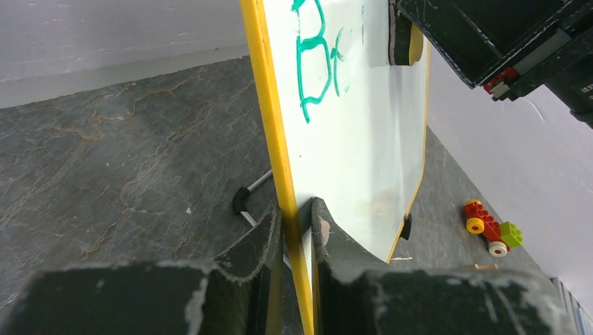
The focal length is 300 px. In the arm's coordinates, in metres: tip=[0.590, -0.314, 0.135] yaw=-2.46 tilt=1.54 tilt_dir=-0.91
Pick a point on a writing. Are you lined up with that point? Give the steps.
Writing: at (314, 42)
Going straight down, the gripper lands at: (297, 206)
Gap right in the picture ≈ -0.026 m (measured parallel to the ground, though from here the point appears right of the landing spot)
Gap up in the picture ≈ 0.048 m
Picture right, in the arm's axes = (cos(yaw), sin(yaw)) = (cos(-2.46), sin(-2.46)) = (-0.777, -0.630)
Picture up, in the arm's axes = (-sin(yaw), cos(yaw)) = (0.630, -0.777)
Move = gap right * picture right + gap up * picture up = -0.026 * (-0.777, -0.630) + 0.048 * (0.630, -0.777) = (0.050, -0.021) m
New position = tip + move = (0.590, -0.314) + (0.050, -0.021) = (0.640, -0.335) m
Distance to move = sqrt(0.050^2 + (-0.021)^2) = 0.054 m
Lined up (within 0.02 m)? 0.054 >= 0.02, so no
